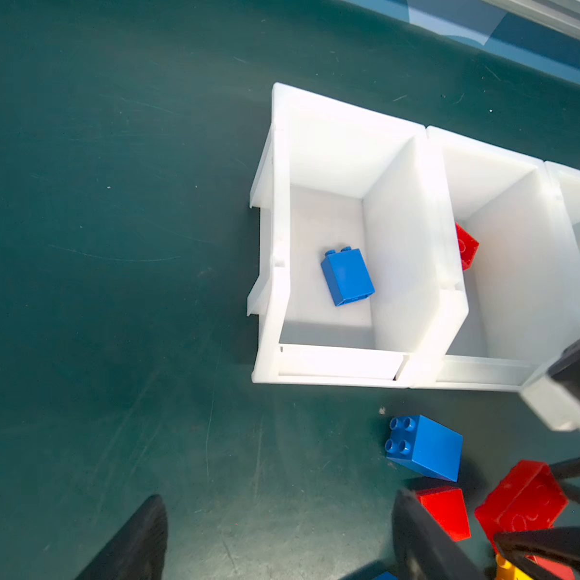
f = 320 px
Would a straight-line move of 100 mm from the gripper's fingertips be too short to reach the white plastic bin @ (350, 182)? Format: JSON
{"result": true}
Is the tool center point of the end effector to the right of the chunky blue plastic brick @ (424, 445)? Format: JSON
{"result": false}
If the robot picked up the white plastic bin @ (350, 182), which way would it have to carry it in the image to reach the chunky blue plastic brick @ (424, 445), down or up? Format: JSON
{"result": "down"}
